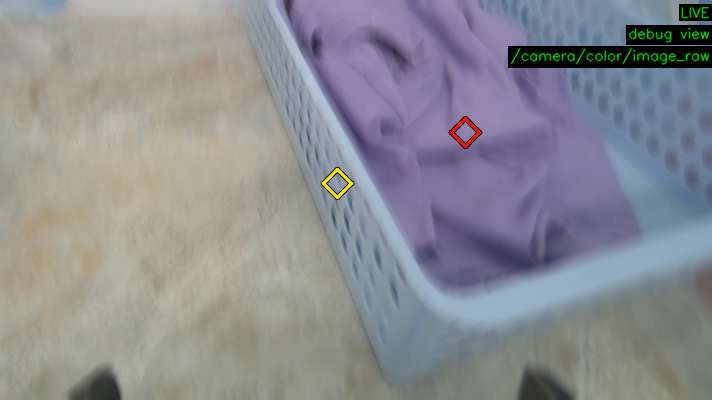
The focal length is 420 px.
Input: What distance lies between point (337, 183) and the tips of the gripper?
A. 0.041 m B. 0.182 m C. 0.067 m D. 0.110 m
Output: D. 0.110 m
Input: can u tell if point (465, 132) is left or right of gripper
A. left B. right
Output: B. right
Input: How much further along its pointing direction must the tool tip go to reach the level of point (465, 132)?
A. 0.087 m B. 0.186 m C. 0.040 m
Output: B. 0.186 m
